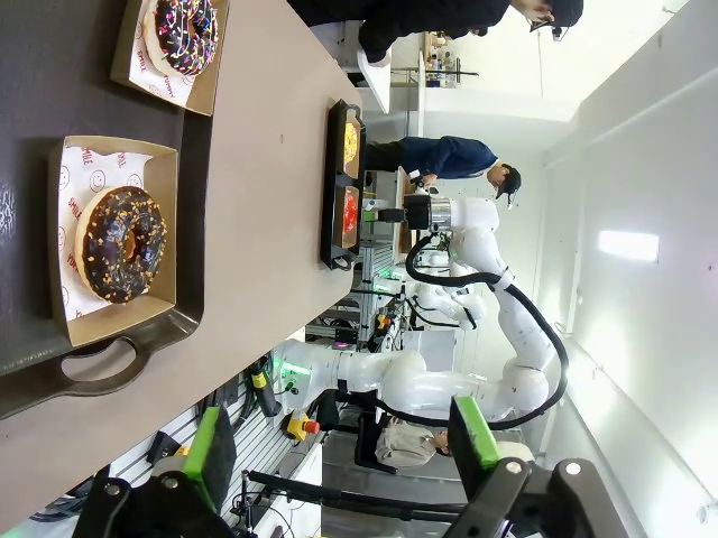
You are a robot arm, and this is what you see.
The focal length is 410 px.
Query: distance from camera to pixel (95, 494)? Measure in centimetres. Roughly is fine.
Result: That's 8 cm.
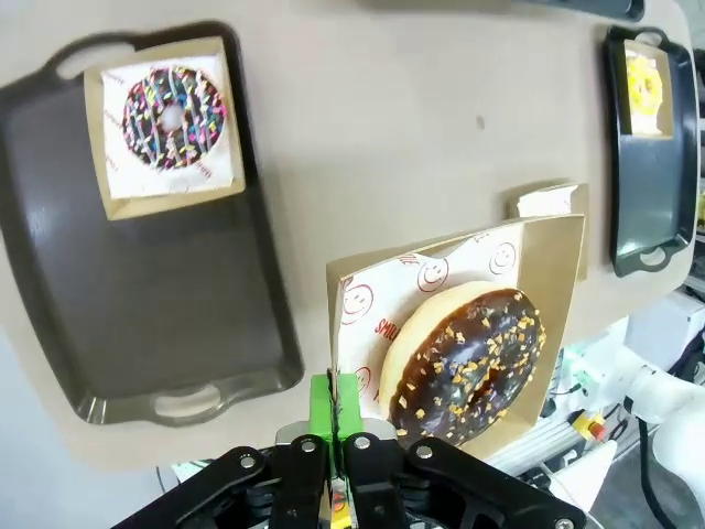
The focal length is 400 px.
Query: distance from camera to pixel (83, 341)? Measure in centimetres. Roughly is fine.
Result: That's 37 cm.
